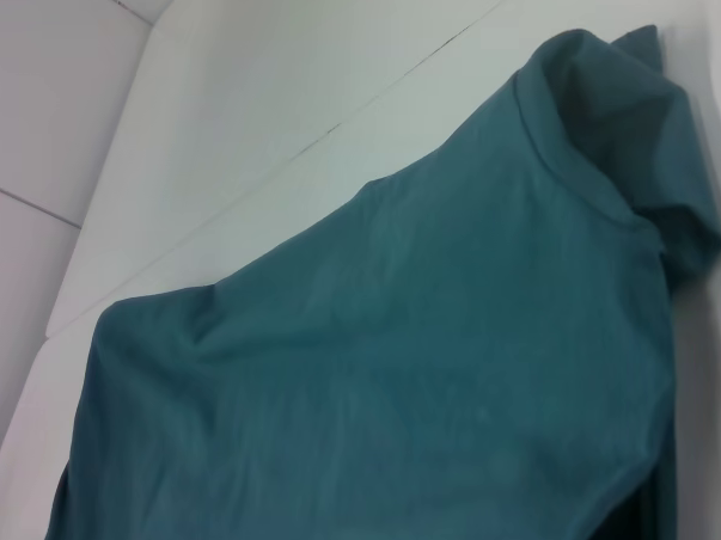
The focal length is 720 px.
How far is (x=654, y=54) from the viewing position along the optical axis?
300 millimetres

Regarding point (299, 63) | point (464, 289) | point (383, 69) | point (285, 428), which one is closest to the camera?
point (464, 289)

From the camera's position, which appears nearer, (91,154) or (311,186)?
(311,186)

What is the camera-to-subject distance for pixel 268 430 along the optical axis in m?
0.406

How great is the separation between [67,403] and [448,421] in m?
0.560

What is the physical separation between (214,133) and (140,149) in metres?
0.250

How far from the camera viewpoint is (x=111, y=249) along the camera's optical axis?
0.865 m

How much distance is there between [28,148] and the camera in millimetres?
1035

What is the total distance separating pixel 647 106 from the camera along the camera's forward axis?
0.282m

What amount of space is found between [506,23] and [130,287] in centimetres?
48.6

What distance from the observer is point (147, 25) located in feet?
3.950

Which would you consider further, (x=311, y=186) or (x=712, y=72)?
(x=311, y=186)

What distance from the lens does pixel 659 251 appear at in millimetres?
254

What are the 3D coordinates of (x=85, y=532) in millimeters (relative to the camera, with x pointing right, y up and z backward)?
(-192, -183, -514)

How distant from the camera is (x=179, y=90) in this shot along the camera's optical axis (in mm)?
913

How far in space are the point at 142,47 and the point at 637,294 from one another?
3.619ft

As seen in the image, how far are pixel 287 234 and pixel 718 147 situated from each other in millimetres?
305

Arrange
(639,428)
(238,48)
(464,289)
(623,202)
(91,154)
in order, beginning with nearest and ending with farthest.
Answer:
(639,428), (623,202), (464,289), (238,48), (91,154)

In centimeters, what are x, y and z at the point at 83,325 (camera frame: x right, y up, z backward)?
(-31.0, -6.2, -82.3)

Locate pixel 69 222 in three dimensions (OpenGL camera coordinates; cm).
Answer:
(-41.3, 6.7, -104.6)

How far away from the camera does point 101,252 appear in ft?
2.927

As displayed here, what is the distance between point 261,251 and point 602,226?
306mm

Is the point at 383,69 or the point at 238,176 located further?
the point at 238,176
